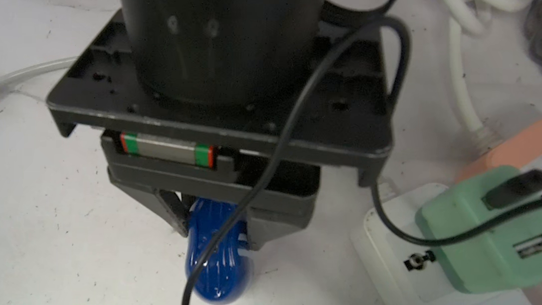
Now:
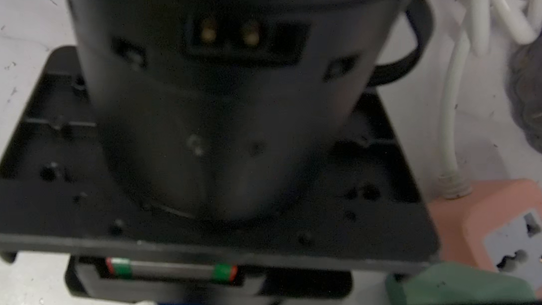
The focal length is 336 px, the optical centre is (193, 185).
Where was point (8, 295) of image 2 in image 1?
[113, 276]
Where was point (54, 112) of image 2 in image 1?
moved
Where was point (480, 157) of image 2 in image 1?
[518, 118]
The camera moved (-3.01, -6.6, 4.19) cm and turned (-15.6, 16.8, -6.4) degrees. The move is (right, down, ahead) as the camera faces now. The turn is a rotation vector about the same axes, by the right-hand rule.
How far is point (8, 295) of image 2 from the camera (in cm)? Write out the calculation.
Match in image 1: (113, 276)
Lens distortion: small, but non-square pixels can throw off triangulation
Depth ≈ 17.2 cm
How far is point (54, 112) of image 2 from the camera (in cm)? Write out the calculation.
Match in image 1: it moved, so can't triangulate
Depth ≈ 8.6 cm
